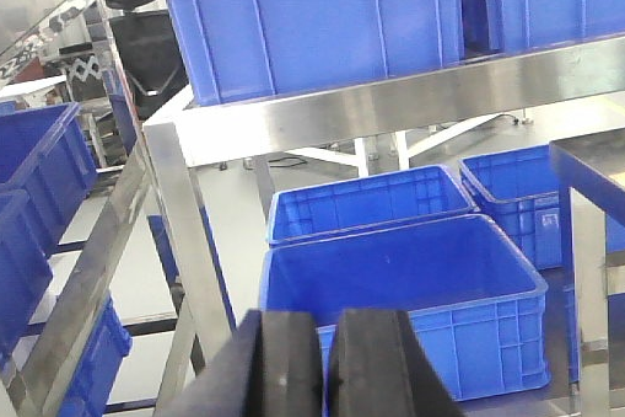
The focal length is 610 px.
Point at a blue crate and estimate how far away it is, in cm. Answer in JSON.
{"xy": [271, 21], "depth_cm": 68.7}
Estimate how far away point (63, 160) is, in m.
1.178
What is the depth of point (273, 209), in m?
1.345
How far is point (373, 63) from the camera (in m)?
0.702
